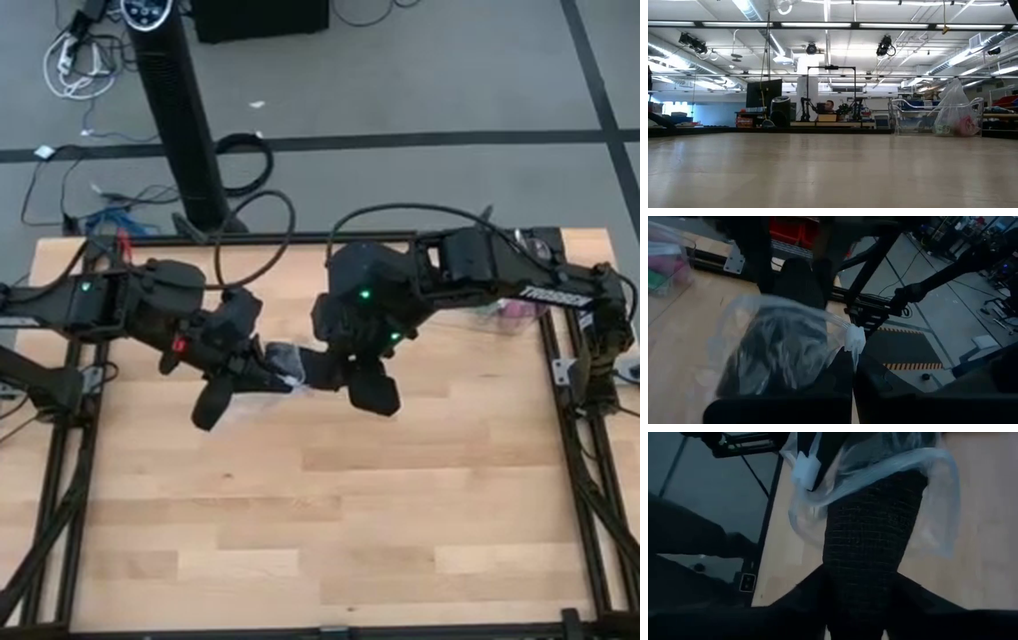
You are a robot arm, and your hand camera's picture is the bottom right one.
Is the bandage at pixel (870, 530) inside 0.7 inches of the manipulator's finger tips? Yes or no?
No.
